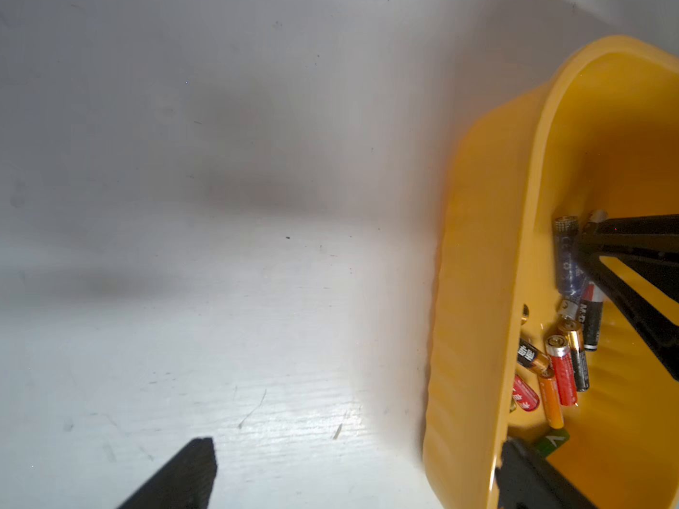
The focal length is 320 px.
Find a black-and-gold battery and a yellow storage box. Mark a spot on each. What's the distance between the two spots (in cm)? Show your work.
Black-and-gold battery: at (569, 329), depth ≈ 22.0 cm
Yellow storage box: at (624, 139), depth ≈ 20.0 cm
Gap in the image plane ≈ 11.6 cm
Depth gap = 22.0 − 20.0 = 2.0 cm
Total distance = √(gap in the image plane² + depth gap²) = √(11.6² + 2.0²) = 11.8 cm
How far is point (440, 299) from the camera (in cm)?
18.1
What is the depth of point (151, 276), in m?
0.130
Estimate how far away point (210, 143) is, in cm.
13.2
